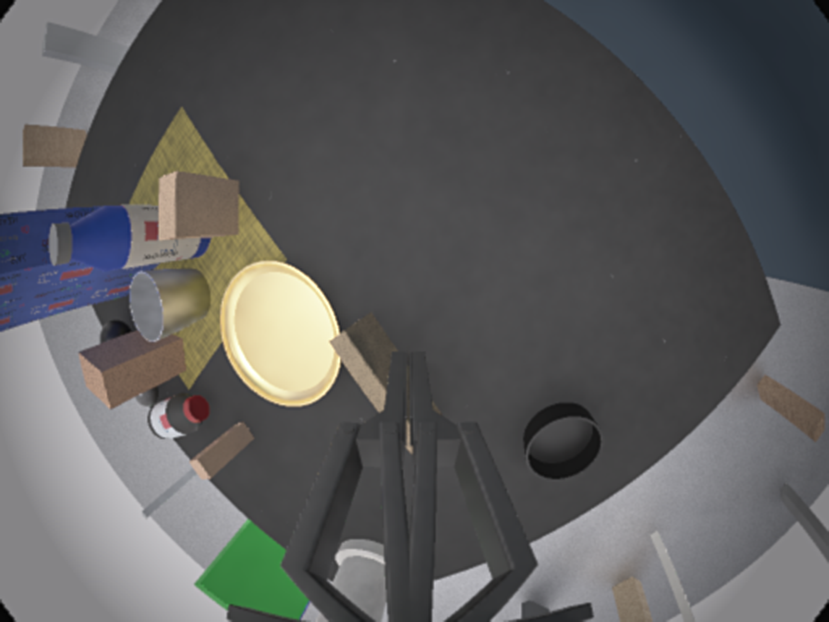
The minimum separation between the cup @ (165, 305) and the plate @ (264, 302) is 27 mm.
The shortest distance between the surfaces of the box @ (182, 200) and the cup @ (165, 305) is 43 mm.
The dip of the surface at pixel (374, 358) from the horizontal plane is 89°.
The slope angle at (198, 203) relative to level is 90°.
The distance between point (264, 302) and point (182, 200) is 115 mm.
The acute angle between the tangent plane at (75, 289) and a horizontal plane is 90°.
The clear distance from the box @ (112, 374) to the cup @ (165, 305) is 30 mm.
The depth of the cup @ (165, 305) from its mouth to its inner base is 60 mm.
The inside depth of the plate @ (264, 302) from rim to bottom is 10 mm.
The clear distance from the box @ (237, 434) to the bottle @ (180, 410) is 26 mm.
